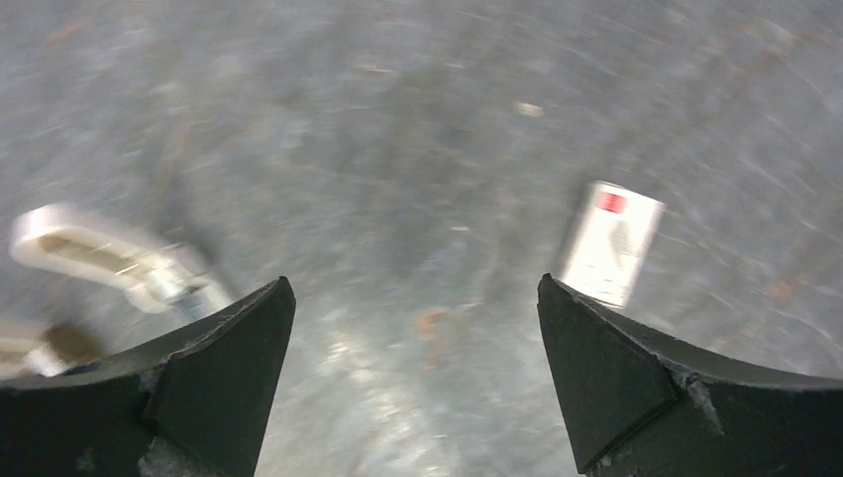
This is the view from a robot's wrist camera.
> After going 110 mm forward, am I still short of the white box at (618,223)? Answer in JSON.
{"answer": false}
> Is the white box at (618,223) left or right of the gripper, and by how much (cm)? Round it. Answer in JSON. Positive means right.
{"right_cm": 10}
